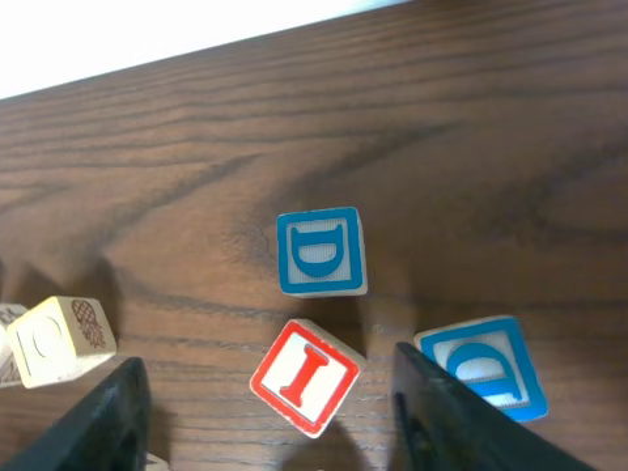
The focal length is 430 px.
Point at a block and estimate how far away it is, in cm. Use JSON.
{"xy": [309, 370], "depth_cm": 14.7}
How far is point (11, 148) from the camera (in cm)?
25.3
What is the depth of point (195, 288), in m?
0.199
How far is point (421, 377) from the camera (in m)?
0.078
